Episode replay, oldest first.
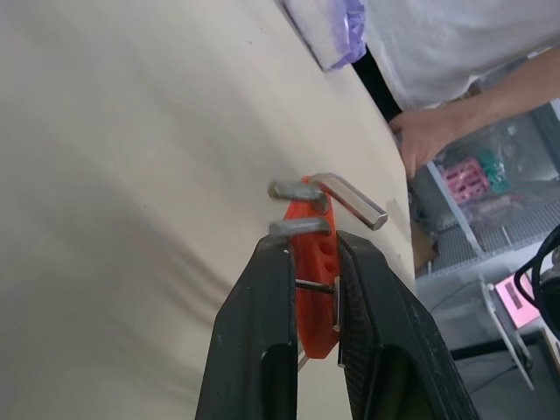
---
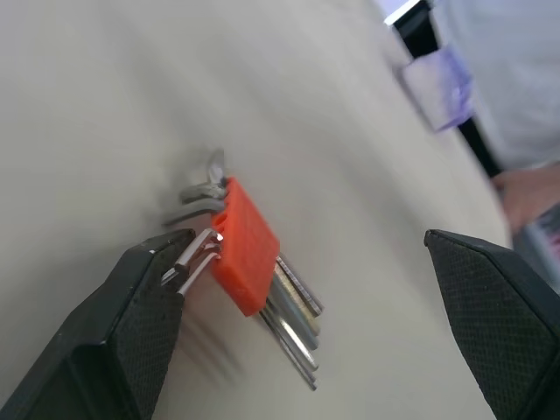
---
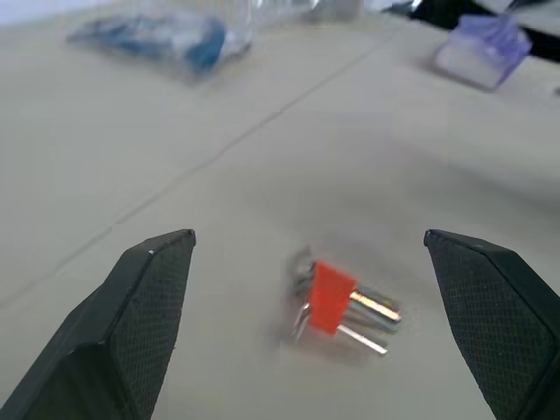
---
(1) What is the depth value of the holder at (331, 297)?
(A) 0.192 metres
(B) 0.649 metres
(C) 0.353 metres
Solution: A
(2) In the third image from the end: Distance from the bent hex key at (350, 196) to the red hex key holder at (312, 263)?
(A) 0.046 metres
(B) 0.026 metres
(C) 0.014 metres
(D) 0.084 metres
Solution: B
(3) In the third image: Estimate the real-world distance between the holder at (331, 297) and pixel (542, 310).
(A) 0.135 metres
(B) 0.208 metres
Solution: A
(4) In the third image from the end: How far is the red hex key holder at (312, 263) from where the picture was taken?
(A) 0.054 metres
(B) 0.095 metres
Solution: B
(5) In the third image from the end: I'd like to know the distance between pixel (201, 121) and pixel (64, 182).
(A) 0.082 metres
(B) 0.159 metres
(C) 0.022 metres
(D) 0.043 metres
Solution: A
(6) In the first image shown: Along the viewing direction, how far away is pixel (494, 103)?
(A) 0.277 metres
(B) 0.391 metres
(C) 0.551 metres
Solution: C
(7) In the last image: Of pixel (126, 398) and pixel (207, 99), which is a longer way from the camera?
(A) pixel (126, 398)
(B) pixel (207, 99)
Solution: B
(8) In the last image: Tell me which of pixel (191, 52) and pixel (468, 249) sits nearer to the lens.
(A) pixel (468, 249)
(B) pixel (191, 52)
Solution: A
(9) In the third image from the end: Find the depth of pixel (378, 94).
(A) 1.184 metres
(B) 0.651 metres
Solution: B
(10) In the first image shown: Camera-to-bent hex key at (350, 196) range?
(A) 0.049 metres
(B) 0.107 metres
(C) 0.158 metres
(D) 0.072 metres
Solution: B
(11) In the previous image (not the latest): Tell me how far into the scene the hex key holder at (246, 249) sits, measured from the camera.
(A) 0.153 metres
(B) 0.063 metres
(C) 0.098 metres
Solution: C
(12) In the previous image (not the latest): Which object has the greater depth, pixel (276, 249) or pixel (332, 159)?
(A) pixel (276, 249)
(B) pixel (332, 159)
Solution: B
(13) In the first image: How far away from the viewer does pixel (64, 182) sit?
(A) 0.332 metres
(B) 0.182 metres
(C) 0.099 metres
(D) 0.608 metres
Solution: C
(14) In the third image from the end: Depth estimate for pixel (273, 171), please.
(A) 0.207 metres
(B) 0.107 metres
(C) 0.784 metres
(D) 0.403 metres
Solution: A
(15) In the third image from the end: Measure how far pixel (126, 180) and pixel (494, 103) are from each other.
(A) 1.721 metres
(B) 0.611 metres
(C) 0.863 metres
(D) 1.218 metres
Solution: B
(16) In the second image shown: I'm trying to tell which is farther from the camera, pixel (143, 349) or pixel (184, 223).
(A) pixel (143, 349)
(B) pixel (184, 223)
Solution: B
